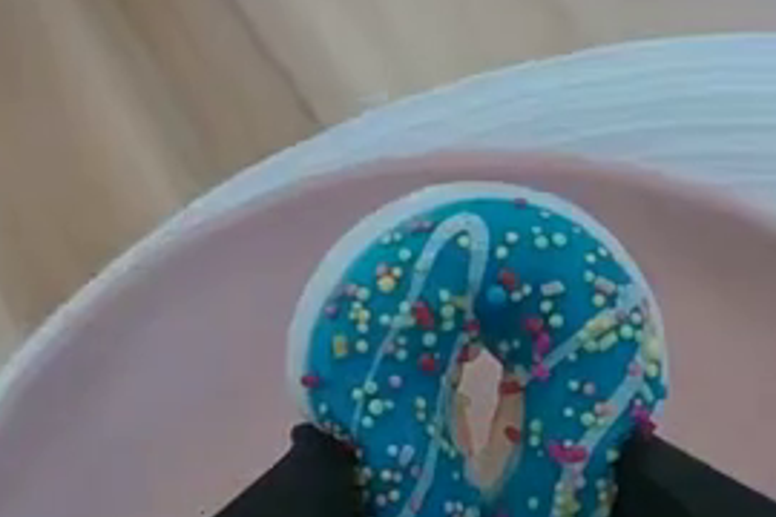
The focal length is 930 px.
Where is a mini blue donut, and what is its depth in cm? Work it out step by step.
Position in the image: (481, 268)
Edge pixels: (358, 451), (663, 340)
Size in the image = √((663 − 358)² + (451 − 340)²) = 325 px
Actual size ≈ 3.5 cm
Distance = focal length × actual size / size in the image = 930 × 3.5 / 325 = 10.0 cm
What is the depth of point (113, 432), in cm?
16.8
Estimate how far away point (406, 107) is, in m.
0.186
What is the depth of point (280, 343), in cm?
17.0
